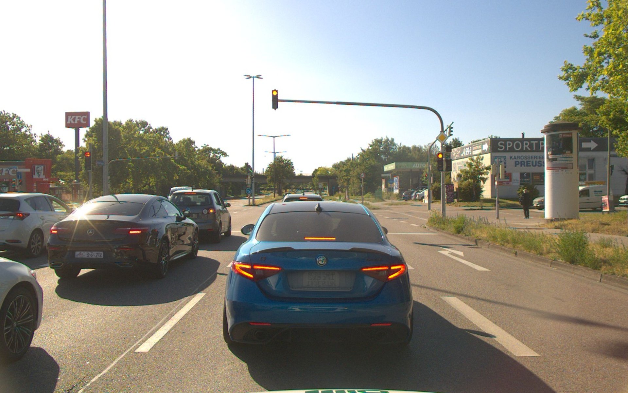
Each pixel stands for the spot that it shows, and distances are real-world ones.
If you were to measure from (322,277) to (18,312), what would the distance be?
2717 millimetres

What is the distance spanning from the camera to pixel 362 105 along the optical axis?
24.8m

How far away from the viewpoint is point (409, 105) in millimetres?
24823

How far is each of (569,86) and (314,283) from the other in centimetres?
2552

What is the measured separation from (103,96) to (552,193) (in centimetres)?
2111

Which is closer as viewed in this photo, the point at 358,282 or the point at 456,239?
the point at 358,282

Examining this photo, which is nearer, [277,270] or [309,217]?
[277,270]

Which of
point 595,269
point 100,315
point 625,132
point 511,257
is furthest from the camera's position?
point 625,132

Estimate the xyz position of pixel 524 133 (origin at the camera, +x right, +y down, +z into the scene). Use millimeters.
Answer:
(21544, -5950, 55518)

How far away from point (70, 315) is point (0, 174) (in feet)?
252

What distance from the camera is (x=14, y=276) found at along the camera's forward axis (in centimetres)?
467

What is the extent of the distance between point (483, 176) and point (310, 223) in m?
51.7

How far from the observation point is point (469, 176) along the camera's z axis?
5318 centimetres

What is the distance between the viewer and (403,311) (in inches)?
181

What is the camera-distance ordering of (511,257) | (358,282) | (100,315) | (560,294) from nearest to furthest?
(358,282) < (100,315) < (560,294) < (511,257)

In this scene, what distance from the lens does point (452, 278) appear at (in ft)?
32.3

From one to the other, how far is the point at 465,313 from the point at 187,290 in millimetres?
4204

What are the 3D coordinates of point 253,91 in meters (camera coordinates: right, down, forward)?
(-7.60, -11.25, 61.35)

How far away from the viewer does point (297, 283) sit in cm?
446

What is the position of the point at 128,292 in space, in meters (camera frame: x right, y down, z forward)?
(-2.95, 1.46, 8.15)

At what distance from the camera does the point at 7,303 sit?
4.60 m

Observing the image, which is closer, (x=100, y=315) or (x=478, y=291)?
(x=100, y=315)

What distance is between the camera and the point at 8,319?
4.59m
